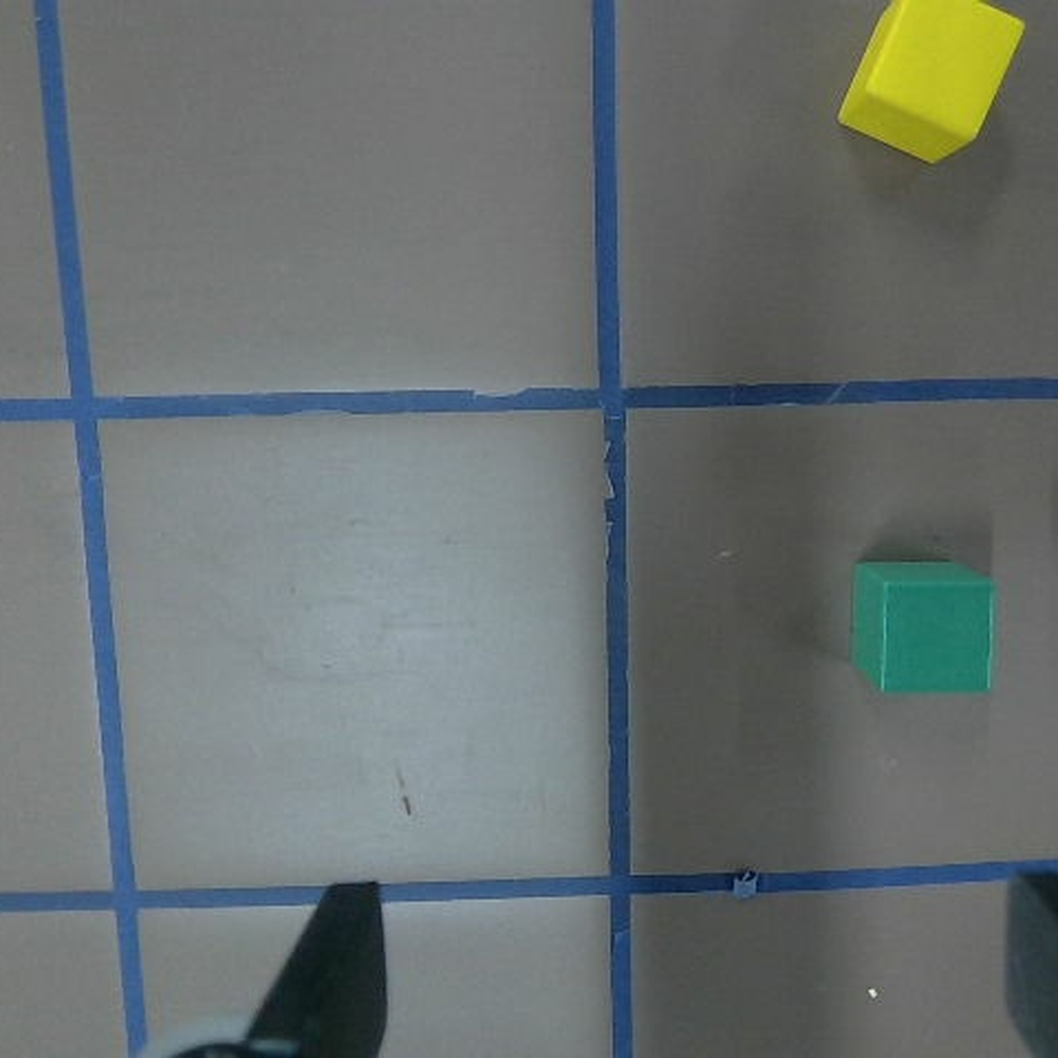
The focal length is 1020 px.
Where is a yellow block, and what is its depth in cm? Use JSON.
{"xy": [937, 56], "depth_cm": 40.0}
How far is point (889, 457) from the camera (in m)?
0.476
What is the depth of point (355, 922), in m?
0.133
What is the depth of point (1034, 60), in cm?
45.1
